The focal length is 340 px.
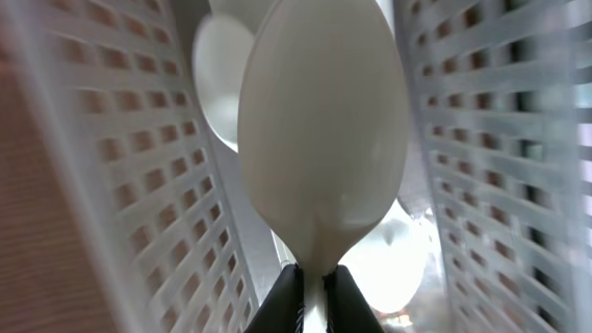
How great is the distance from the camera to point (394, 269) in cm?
17.7

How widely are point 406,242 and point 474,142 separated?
61 mm

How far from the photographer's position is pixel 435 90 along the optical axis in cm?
15.7

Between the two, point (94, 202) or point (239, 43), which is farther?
point (94, 202)

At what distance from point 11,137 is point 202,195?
0.316 ft

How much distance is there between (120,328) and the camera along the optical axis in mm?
192

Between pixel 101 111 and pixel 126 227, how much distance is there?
6.0cm

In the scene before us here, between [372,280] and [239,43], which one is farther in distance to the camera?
[372,280]

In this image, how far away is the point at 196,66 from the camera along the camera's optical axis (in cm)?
16.1

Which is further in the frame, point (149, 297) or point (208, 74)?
point (149, 297)

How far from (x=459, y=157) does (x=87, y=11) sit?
0.189m

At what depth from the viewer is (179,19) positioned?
0.158 m

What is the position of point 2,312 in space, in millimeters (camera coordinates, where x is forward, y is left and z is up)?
(191, 159, -79)

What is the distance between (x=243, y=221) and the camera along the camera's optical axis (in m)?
0.177

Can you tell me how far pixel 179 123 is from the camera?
0.551 ft

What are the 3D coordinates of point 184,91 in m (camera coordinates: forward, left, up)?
(0.165, 0.053, 0.036)

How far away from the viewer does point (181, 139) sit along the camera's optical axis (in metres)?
0.169

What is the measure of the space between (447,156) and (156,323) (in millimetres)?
180

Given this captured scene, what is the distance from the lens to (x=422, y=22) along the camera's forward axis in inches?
5.90

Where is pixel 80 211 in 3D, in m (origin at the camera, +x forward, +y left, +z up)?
(0.178, 0.111, -0.023)

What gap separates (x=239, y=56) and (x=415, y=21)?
0.082 m
